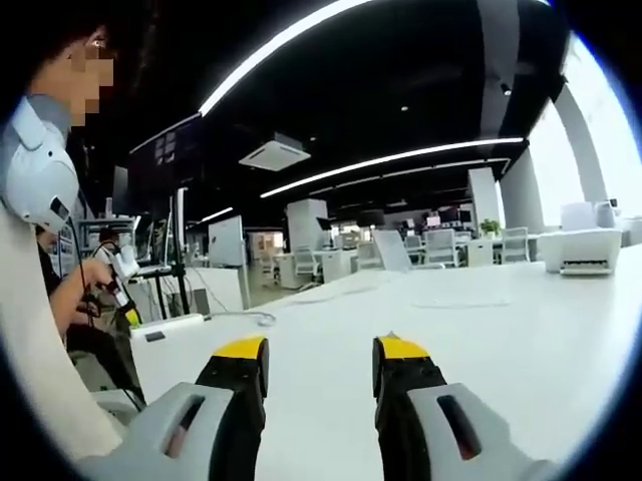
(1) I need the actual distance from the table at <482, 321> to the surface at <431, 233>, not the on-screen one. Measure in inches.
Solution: 112.3 inches.
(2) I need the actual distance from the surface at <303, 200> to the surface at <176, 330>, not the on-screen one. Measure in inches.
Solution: 181.3 inches.
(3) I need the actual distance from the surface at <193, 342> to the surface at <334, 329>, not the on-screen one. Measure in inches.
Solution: 12.4 inches.
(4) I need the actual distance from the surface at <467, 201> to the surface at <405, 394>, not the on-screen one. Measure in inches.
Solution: 237.0 inches.
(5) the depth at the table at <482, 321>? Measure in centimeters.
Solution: 32.4 centimeters.
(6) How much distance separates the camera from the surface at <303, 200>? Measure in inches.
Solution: 191.2 inches.
